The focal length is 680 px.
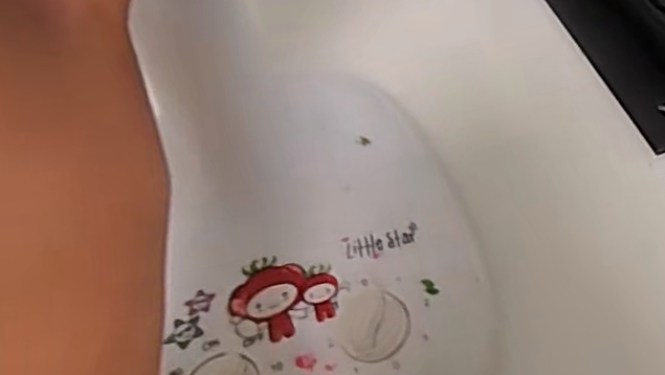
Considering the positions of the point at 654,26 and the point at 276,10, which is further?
the point at 276,10

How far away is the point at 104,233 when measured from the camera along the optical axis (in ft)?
0.512

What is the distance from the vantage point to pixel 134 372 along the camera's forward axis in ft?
0.550

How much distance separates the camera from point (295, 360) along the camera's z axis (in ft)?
1.006

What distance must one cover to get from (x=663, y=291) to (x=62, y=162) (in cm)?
29.5

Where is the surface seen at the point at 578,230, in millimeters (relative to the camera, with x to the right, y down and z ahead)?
(135, 25, 358)

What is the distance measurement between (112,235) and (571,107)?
1.106 ft

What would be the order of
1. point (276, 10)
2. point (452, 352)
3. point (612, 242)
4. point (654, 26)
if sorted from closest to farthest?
point (452, 352)
point (612, 242)
point (654, 26)
point (276, 10)

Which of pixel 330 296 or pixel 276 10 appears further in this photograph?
pixel 276 10

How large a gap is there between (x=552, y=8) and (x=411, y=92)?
132 millimetres

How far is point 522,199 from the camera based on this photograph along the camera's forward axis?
0.370m

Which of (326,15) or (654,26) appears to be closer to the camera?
(654,26)

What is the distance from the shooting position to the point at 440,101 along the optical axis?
0.429 meters

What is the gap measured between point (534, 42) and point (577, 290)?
0.201 meters

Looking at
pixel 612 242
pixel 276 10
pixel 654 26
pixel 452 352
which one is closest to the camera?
pixel 452 352

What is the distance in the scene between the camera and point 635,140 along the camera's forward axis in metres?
0.394

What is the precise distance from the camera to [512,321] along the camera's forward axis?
321 mm

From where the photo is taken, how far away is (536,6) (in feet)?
1.555

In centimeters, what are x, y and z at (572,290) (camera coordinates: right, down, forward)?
(12.1, 5.2, 33.4)

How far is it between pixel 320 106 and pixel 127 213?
238 millimetres

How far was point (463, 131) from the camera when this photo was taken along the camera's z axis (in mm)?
413

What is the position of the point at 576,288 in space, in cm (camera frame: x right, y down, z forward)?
(12.4, 5.2, 33.5)

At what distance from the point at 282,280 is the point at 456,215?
90 mm
